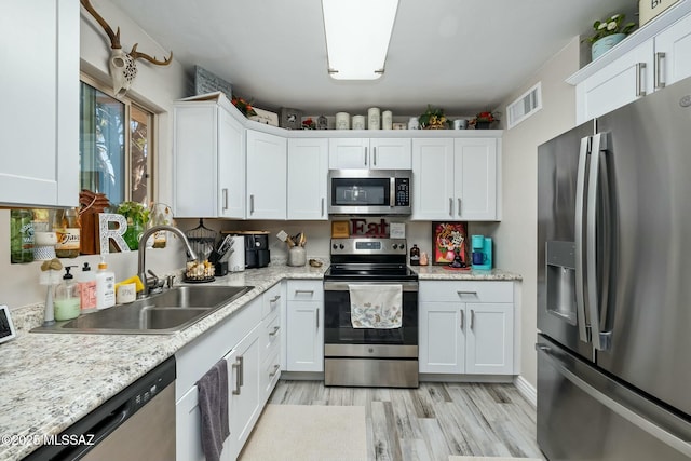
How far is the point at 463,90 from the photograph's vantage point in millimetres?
2682

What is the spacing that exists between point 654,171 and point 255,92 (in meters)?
2.65

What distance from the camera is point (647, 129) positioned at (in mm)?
1076

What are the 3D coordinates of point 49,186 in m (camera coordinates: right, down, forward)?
(-0.78, -0.12, 0.84)

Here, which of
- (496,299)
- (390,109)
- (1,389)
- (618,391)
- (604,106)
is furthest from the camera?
(390,109)

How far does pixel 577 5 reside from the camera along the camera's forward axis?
1.65 m

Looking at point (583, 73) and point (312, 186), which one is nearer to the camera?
point (583, 73)

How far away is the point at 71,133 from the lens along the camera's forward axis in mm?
909

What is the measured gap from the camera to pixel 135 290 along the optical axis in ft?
5.20

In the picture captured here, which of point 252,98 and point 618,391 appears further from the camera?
point 252,98

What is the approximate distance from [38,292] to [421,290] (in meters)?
2.29

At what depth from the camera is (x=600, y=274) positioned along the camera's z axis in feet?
4.00

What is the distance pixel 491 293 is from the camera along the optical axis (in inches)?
101

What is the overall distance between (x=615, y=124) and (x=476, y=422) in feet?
6.27

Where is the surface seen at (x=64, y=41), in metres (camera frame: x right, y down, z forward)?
(-0.79, -0.53, 0.89)

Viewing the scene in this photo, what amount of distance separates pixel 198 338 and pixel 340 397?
1546 mm

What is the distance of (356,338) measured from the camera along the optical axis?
2562 millimetres

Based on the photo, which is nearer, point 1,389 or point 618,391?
point 1,389

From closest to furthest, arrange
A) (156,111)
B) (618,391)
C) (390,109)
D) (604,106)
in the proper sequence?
(618,391)
(604,106)
(156,111)
(390,109)

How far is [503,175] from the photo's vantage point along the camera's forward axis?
2.84 metres

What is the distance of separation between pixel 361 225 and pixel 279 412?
1.78 meters

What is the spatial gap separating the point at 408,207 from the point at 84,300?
2.31m

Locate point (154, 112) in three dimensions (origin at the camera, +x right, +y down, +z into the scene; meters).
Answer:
(-1.29, -0.80, 2.15)
